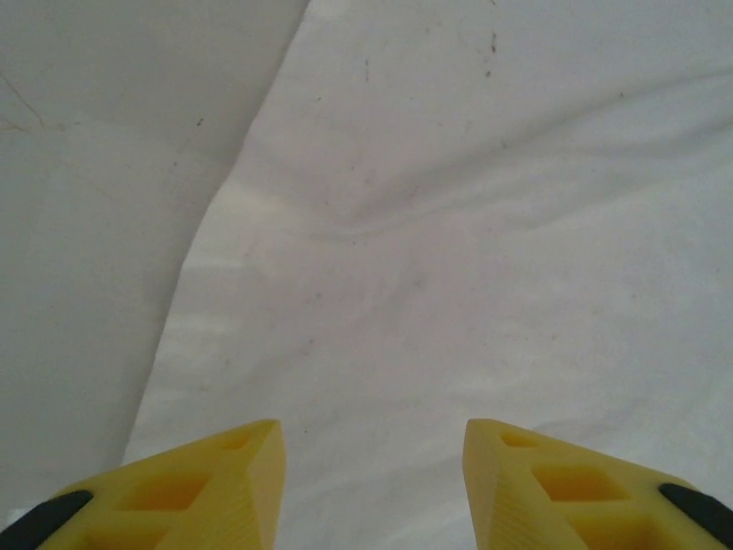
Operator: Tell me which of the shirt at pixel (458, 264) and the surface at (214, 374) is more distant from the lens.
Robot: The shirt at pixel (458, 264)
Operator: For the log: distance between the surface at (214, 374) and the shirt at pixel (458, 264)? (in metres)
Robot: About 0.108 metres
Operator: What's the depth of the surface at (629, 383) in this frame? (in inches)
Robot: About 8.9 inches
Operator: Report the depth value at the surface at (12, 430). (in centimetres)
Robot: About 14.0 centimetres
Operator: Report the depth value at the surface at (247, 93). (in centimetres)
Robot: About 16.8 centimetres
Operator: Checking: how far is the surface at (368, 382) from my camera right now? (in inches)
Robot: About 7.1 inches
